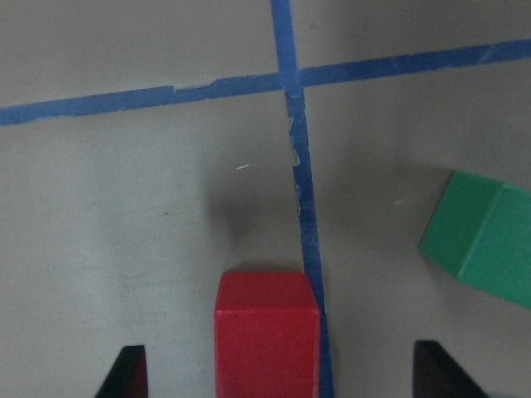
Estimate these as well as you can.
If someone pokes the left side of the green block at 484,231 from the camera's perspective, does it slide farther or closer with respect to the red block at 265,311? farther
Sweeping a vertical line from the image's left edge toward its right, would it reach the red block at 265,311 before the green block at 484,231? yes
